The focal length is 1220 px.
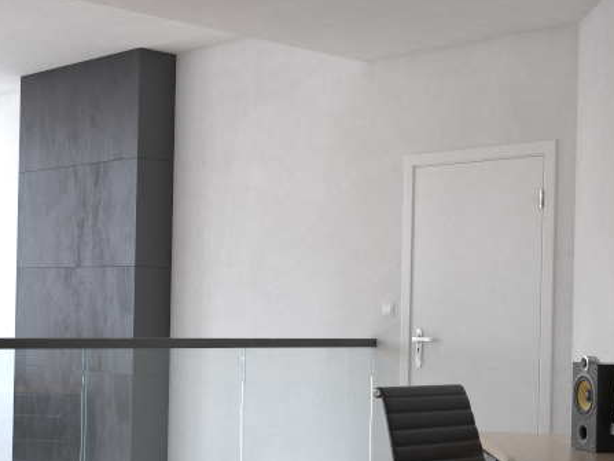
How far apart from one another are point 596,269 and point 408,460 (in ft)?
6.33

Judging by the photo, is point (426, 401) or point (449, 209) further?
point (449, 209)

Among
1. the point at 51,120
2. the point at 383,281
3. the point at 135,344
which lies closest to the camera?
the point at 135,344

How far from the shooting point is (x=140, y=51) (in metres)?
8.25

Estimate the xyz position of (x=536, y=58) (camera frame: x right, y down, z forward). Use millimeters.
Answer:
(1157, -867, 6405)

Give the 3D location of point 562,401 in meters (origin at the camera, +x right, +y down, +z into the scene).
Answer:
(1.26, 0.85, 6.16)

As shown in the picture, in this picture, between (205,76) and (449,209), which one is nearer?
(449,209)

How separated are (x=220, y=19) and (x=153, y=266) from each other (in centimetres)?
252

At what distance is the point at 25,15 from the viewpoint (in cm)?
736

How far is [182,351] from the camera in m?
6.02

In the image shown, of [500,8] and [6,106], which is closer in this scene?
[500,8]

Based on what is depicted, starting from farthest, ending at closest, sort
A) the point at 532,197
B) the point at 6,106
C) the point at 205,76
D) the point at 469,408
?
the point at 6,106 → the point at 205,76 → the point at 532,197 → the point at 469,408

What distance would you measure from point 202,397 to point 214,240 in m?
2.11

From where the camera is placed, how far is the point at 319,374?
6.71m

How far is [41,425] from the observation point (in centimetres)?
542

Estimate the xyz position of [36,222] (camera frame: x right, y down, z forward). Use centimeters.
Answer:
(-203, -7, 903)

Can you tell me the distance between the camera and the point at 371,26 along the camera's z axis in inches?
249

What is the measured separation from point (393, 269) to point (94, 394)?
208 centimetres

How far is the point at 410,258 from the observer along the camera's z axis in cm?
688

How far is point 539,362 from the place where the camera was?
247 inches

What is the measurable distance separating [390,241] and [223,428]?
5.04 feet

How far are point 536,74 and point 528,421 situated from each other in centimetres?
176

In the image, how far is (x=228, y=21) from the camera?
622cm
